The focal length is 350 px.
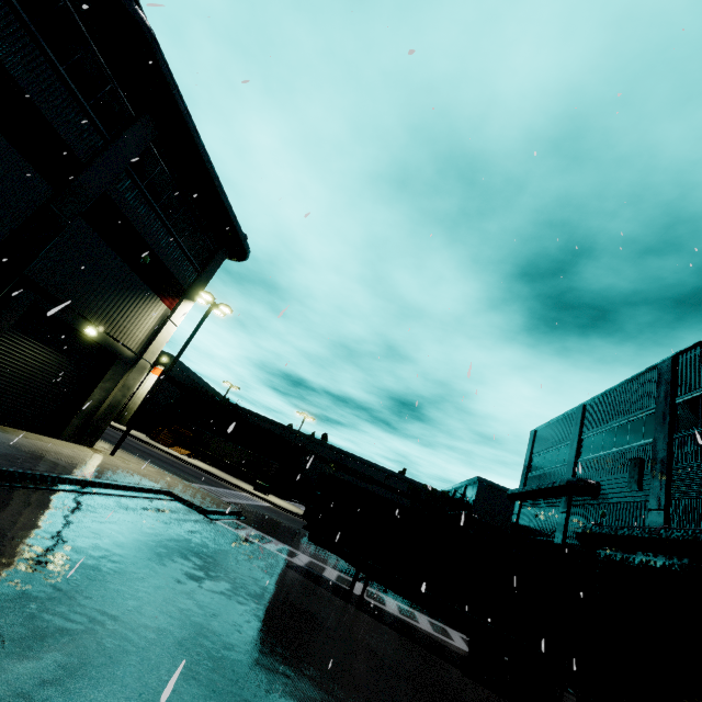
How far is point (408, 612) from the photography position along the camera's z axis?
1482 cm

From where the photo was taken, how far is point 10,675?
3562 mm

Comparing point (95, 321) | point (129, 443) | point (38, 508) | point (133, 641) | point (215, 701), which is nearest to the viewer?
point (215, 701)

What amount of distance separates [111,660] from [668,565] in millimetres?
7844

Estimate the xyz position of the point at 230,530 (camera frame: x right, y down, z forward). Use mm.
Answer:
(-5093, 7604, 14883)

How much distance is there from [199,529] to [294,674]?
8.09m

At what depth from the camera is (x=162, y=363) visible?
4859 cm

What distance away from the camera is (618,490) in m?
18.0

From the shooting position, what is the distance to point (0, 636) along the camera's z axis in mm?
3979

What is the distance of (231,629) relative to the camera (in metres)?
6.57

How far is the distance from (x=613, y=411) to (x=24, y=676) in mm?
25659

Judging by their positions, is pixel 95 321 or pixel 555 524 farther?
pixel 555 524

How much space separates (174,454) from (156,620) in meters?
36.3

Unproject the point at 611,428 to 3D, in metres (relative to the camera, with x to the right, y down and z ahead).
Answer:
(15.30, 4.54, 20.61)

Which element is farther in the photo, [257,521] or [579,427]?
[579,427]

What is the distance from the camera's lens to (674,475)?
1485 centimetres

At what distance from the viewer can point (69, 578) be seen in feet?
18.9

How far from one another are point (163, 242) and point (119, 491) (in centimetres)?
1173

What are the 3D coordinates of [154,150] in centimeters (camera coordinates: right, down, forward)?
(-869, -884, 1549)

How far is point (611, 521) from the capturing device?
17.7 meters

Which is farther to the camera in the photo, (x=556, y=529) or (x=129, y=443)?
(x=129, y=443)

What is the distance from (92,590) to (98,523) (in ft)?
12.1

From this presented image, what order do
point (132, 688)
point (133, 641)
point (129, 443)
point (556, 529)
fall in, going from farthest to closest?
point (129, 443), point (556, 529), point (133, 641), point (132, 688)
